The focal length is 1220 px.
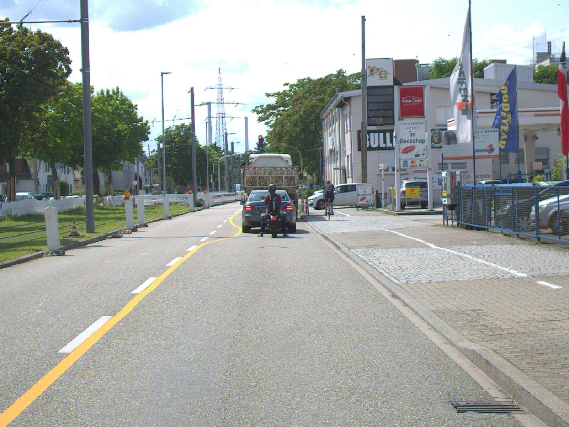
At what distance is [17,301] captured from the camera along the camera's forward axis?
16.7 m

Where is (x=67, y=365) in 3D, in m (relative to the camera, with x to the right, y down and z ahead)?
(-1.84, 1.28, 10.32)

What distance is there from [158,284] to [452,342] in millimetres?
6968

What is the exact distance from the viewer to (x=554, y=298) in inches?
614

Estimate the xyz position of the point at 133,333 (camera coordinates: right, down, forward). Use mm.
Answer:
(-1559, 1237, 12605)

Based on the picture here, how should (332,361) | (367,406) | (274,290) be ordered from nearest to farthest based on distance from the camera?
(367,406) → (332,361) → (274,290)

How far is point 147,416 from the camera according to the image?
834 cm

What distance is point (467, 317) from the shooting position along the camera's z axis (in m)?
14.0

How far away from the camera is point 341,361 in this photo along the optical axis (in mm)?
10826

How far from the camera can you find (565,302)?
49.1ft

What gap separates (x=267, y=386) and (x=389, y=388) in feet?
3.08

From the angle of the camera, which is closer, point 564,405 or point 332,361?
point 564,405

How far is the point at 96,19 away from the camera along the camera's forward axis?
42916 millimetres

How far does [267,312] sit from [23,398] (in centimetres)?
616

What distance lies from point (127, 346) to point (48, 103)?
2667 inches

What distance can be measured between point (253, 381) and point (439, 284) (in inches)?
350

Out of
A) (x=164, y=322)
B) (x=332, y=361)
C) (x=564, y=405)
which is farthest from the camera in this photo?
(x=164, y=322)

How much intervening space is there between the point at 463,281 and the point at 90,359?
8805 mm

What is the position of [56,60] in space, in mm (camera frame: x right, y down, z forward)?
(-13525, -8993, 72113)

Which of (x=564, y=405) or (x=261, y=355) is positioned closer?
(x=564, y=405)

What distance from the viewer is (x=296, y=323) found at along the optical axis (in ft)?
45.3

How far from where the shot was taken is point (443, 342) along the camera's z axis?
12256 millimetres
